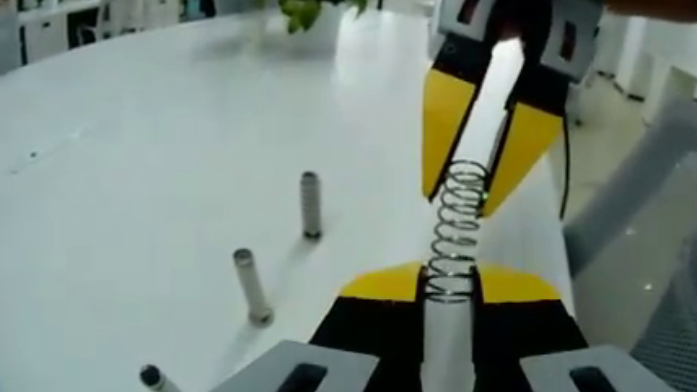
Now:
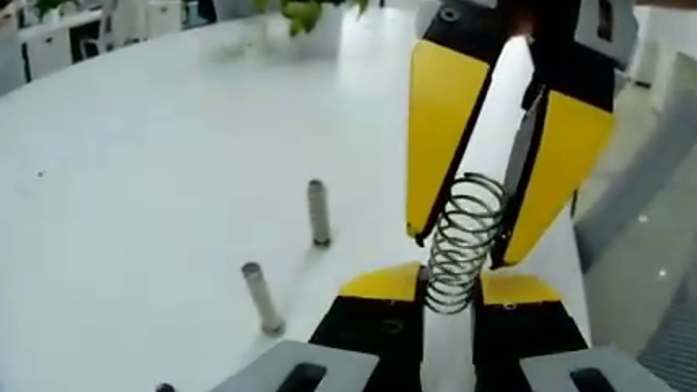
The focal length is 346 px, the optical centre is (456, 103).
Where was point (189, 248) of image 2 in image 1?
[181, 234]
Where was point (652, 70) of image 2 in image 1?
[645, 84]
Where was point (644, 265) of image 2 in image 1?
[632, 271]
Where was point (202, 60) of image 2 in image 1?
[200, 53]
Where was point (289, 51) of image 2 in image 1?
[286, 47]
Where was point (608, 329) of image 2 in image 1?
[594, 332]
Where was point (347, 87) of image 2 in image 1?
[343, 85]
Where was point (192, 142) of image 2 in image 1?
[188, 131]
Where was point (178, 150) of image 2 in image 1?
[173, 138]
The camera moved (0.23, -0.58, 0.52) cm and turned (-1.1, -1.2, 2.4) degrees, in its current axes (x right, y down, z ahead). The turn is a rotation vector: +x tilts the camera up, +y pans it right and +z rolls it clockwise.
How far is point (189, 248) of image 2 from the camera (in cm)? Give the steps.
Same point in image 1: (181, 234)
Lens distortion: too large to triangulate
Depth ≈ 19.2 cm
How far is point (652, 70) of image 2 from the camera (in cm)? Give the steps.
Same point in image 1: (645, 84)
Lens distortion: too large to triangulate
Depth ≈ 397.5 cm
